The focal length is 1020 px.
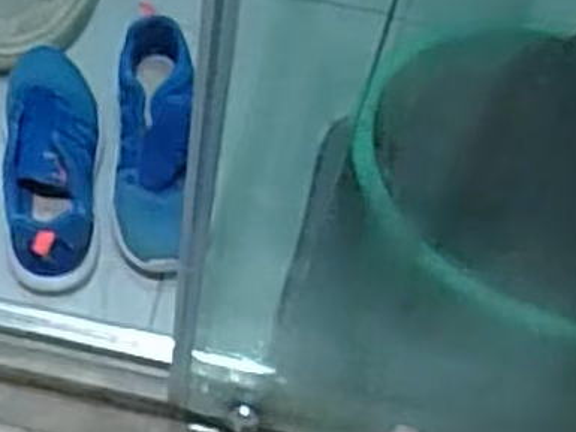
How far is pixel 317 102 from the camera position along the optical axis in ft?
3.764

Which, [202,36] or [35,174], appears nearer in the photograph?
[35,174]

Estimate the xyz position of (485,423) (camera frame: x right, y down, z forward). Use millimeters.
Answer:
(168, 178, 888)

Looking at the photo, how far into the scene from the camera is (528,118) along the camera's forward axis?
41.12 inches

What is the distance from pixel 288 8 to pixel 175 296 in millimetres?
414

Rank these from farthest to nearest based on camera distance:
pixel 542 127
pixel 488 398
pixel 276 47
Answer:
pixel 276 47
pixel 542 127
pixel 488 398

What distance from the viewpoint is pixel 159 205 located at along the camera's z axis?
0.984 meters

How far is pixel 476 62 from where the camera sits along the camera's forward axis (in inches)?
43.23

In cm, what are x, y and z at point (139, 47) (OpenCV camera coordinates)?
(-15.6, -17.8, 106.5)

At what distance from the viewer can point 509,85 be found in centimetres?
106.9

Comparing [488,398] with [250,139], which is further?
[250,139]

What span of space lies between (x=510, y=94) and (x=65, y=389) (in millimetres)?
533

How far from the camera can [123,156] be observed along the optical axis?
3.255 ft

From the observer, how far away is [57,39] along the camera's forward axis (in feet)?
3.586

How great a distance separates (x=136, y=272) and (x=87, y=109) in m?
0.189

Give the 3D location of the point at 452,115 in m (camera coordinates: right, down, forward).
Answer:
(0.169, -0.104, 1.077)

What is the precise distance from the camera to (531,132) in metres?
1.039

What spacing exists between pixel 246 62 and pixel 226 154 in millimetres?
138

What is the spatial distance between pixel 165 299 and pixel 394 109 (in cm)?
32.4

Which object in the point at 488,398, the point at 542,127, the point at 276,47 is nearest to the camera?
the point at 488,398

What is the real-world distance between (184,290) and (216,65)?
0.328m

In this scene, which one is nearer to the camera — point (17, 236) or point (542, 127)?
point (17, 236)

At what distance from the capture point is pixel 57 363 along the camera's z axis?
0.909 metres
